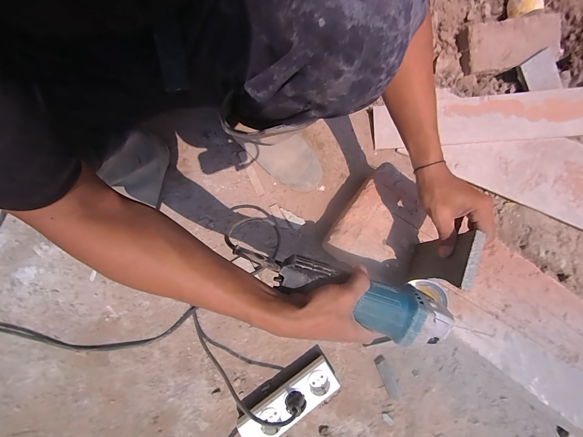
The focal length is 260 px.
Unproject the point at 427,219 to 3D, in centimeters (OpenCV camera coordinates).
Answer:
(25.3, 0.1, 48.3)

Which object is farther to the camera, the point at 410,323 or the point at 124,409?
the point at 124,409

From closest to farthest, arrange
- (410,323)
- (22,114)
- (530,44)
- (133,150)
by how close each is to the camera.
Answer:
(22,114)
(410,323)
(133,150)
(530,44)

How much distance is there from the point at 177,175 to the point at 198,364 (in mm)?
384

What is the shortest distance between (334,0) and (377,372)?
597 millimetres

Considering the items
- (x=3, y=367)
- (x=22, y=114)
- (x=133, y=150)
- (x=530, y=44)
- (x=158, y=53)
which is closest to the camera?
(x=22, y=114)

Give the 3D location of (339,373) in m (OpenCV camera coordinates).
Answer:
(0.095, 0.309, 0.518)

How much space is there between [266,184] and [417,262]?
1.112 ft

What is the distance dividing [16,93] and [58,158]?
1.70 inches

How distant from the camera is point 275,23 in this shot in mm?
159

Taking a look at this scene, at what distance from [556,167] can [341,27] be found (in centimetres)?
71.3

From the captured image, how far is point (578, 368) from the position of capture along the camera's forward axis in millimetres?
451

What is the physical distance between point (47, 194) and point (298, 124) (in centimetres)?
24.5

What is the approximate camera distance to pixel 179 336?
50.0 centimetres

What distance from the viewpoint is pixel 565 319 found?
47.1 centimetres

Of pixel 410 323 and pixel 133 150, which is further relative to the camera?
pixel 133 150

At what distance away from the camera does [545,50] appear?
1.959 feet

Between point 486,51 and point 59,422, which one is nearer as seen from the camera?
point 59,422

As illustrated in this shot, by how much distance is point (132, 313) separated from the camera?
1.657 feet

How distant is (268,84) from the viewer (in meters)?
0.196

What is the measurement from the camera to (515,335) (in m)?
0.454

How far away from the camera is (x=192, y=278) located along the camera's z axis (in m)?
0.252

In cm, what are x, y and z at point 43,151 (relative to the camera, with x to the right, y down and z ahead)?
(-17.0, -4.6, 17.7)
